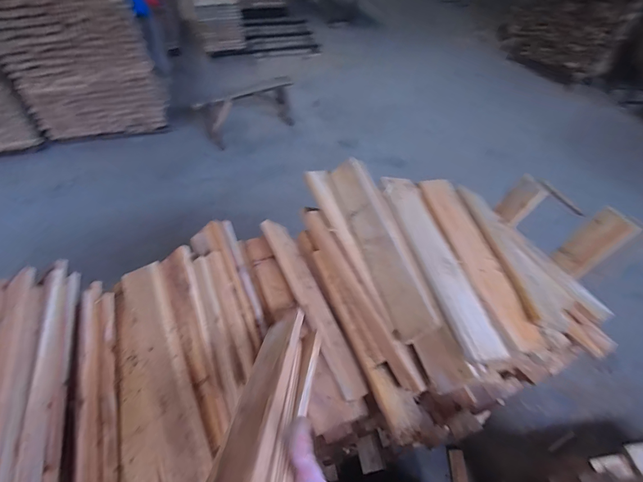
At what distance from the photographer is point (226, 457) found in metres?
0.429

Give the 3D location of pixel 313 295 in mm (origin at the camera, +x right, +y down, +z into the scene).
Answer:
(-20, 133, 840)

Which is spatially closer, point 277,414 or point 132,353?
point 277,414

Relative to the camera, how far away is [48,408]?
0.662 meters

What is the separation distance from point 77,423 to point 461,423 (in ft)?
2.951

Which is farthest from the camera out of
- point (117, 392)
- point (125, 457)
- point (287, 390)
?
point (117, 392)

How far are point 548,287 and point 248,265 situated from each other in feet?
2.363

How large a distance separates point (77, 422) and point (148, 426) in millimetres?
151

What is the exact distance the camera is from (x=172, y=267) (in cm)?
83.0

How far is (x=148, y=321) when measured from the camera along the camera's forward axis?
76.1 cm

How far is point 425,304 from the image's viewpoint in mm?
701

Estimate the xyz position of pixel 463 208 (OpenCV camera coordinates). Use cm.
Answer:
(38.2, -8.9, 93.3)

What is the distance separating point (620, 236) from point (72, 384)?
1293 mm

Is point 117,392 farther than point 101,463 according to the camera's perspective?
Yes

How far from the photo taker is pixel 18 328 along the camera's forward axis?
72.1 centimetres

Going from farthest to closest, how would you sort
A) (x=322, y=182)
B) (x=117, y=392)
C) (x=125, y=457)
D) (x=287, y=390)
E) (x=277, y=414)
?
1. (x=322, y=182)
2. (x=117, y=392)
3. (x=125, y=457)
4. (x=287, y=390)
5. (x=277, y=414)

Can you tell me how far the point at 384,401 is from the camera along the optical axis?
2.295 ft

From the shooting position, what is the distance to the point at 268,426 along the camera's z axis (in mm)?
437

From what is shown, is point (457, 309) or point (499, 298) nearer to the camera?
point (457, 309)

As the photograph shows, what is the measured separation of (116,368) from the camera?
0.731m

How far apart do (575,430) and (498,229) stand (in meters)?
1.611

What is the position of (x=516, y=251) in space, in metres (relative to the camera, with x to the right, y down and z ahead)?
(0.505, 0.028, 0.899)

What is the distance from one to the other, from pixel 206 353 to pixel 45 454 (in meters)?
0.315
